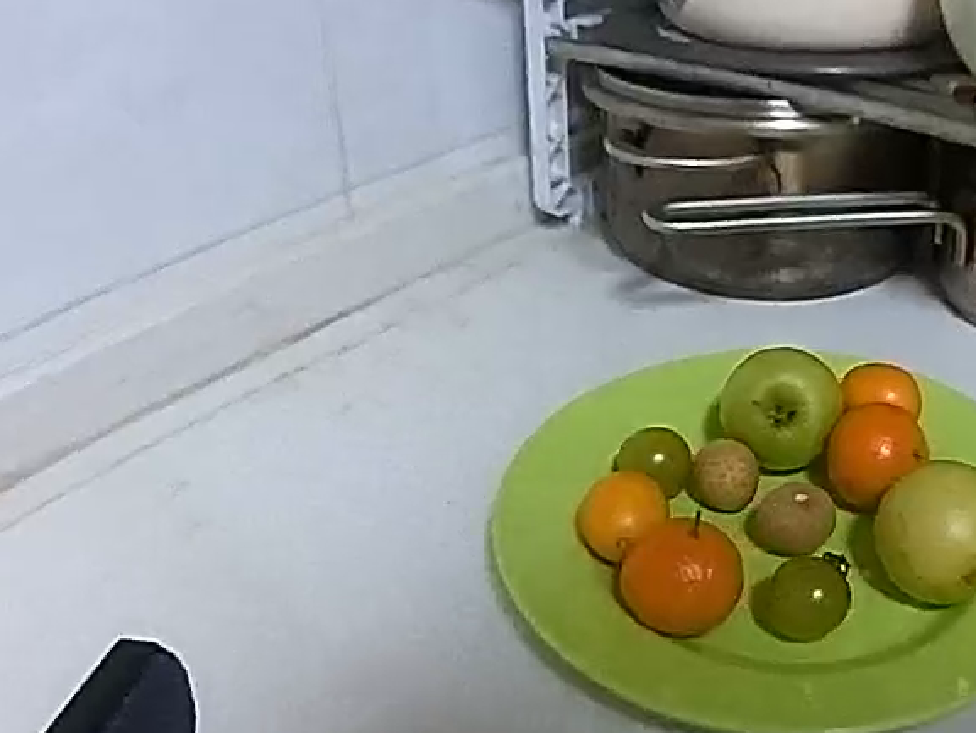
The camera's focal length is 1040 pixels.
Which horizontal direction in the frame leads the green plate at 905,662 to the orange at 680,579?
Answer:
left
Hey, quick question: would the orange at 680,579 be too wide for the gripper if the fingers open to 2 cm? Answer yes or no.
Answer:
Yes.
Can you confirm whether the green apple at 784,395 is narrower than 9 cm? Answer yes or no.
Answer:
Yes.
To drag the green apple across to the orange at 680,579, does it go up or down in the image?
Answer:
down
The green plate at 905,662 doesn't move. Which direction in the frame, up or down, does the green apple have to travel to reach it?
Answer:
down
